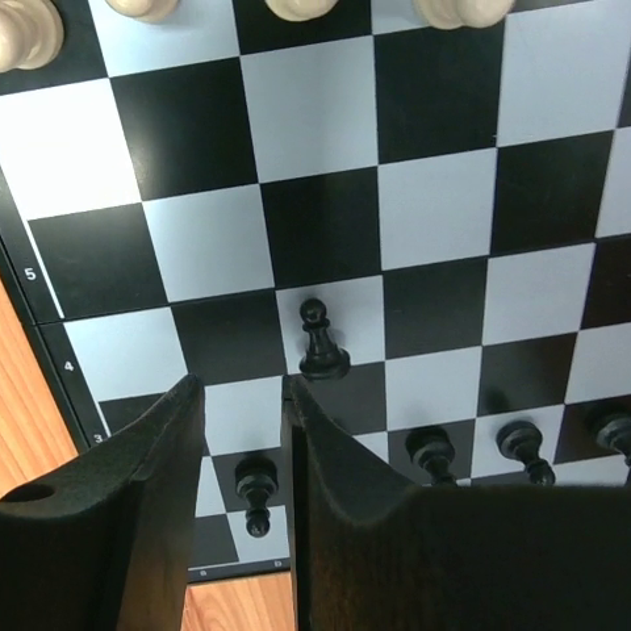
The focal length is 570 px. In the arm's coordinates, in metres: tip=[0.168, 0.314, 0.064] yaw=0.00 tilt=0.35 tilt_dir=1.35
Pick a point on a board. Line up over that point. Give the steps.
Board: at (530, 184)
Where the gripper would land: (237, 329)
Gap right in the picture ≈ 0.081 m
Gap up in the picture ≈ 0.045 m
Picture right, in the arm's axes = (cos(yaw), sin(yaw)) = (cos(0.00), sin(0.00)) = (1.000, 0.000)
Picture up, in the arm's axes = (-sin(yaw), cos(yaw)) = (0.000, 1.000)
Move = gap right * picture right + gap up * picture up = 0.081 * (1.000, 0.000) + 0.045 * (0.000, 1.000) = (0.081, 0.045) m
New position = tip + move = (0.168, 0.314) + (0.081, 0.045) = (0.249, 0.359) m
Distance to move = sqrt(0.081^2 + 0.045^2) = 0.093 m
Lined up before moving (within 0.02 m)? 0.093 >= 0.02, so no
